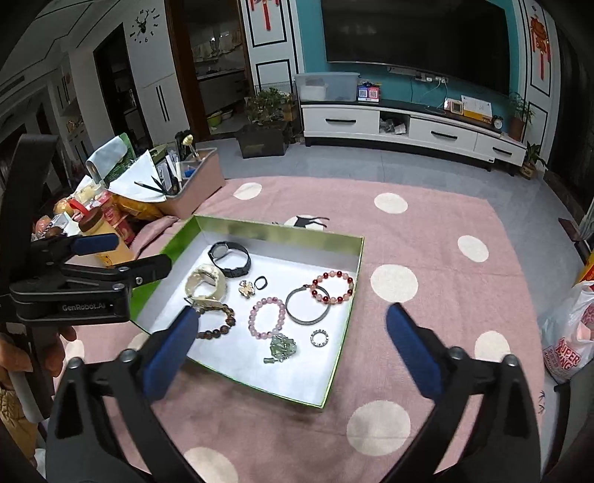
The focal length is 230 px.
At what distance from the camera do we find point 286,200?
0.48m

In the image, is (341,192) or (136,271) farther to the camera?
(341,192)

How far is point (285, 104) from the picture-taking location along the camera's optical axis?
5.538 ft

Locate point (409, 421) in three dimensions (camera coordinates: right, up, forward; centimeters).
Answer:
(12.7, -19.8, 16.8)

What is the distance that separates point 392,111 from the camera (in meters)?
1.38

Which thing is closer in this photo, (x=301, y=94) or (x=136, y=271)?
(x=136, y=271)

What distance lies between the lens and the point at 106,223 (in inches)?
13.25

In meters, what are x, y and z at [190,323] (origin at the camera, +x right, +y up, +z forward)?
(-0.050, -0.040, 0.098)

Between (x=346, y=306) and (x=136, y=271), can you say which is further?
(x=346, y=306)

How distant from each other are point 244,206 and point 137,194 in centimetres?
24.1

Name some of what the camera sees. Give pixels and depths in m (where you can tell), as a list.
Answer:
- small ring (319,338)
- plastic bag (570,334)
- red-and-pink bead bracelet (332,287)
- gold brooch (246,288): 0.315 m
- brown bead bracelet (218,327)
- cream watch (208,284): 0.339 m

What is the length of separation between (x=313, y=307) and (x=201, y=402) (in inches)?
7.62

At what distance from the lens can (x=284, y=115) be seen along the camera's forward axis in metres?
1.75

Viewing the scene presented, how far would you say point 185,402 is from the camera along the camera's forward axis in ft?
0.68

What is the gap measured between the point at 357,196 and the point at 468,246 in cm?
25.5

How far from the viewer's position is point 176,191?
460 millimetres

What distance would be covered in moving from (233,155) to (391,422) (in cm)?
206.0

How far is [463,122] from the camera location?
119.7 cm
